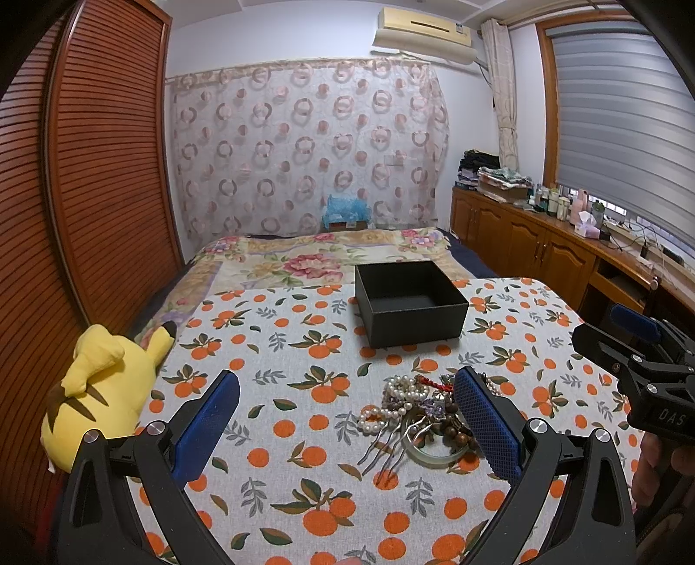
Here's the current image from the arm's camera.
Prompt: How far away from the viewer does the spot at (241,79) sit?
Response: Maybe 145.3 centimeters.

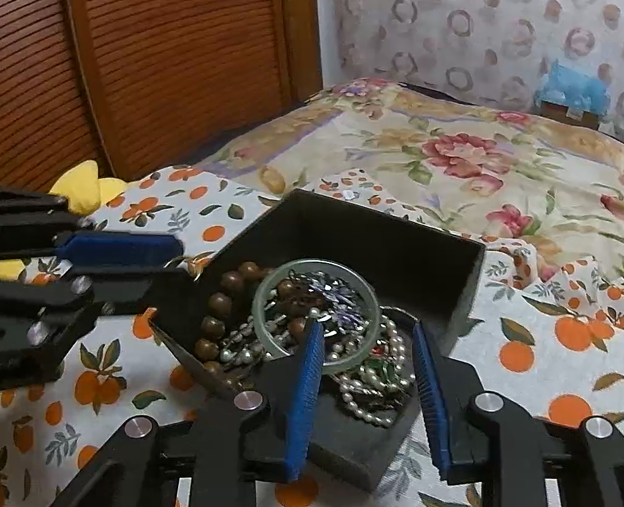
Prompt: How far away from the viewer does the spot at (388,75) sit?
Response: Maybe 195.9 centimeters.

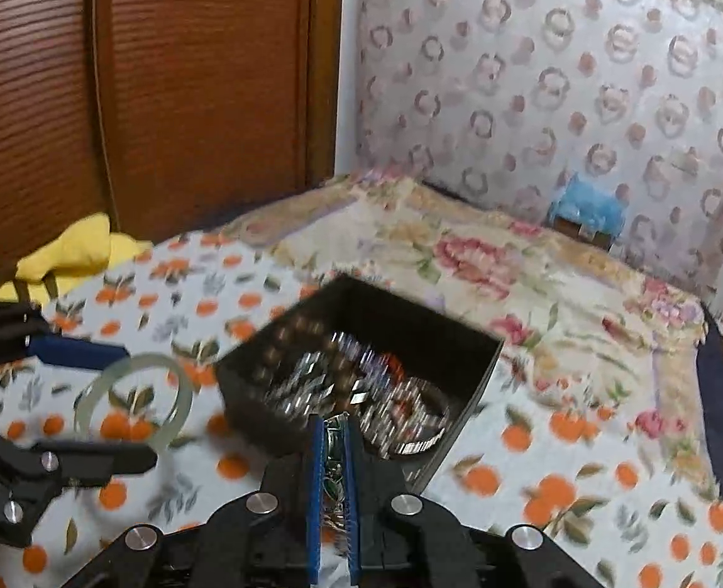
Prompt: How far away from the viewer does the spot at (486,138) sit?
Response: Maybe 183.5 centimeters.

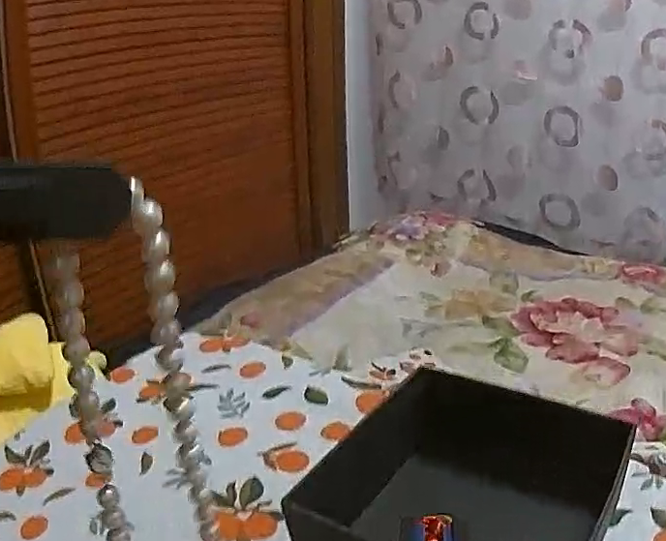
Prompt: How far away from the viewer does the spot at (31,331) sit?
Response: Maybe 71.1 centimeters.

